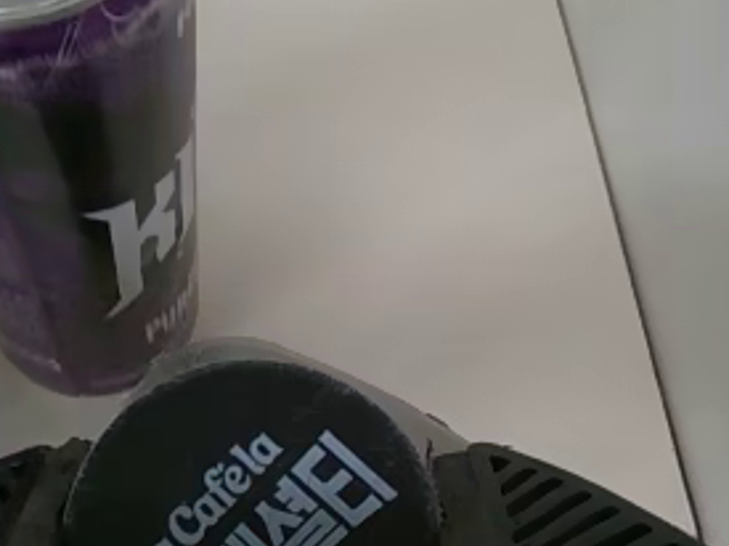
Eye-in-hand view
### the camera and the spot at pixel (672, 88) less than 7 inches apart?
No

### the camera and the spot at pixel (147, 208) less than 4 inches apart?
No

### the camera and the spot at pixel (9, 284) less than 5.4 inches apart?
No

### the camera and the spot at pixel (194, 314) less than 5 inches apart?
No

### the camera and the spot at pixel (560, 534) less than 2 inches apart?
No

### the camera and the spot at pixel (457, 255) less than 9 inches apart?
No

